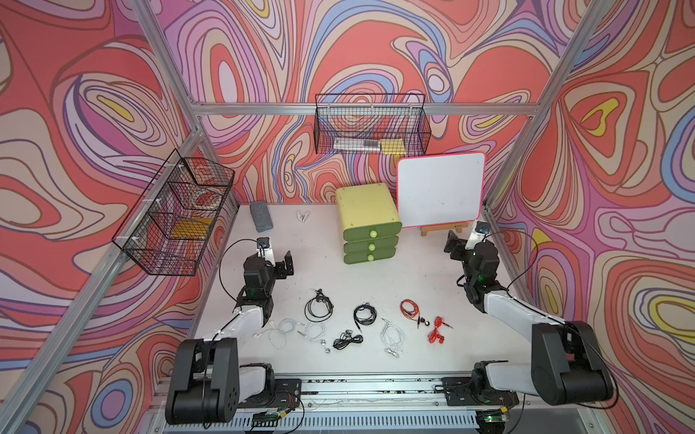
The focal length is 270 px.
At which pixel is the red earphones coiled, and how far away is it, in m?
(410, 310), 0.909 m
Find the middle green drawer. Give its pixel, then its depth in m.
(386, 242), 0.934 m
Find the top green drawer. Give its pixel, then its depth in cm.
(394, 229), 87.5 cm
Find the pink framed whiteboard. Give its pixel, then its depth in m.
(432, 189), 1.022 m
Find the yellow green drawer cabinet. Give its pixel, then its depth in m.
(370, 224), 0.862 m
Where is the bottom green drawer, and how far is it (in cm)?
(379, 255), 100.5 cm
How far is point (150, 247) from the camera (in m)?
0.70
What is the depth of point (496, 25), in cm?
75.0
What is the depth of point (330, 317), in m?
0.89
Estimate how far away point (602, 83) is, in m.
0.70
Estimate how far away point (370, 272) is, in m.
0.99
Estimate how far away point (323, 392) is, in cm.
77.0
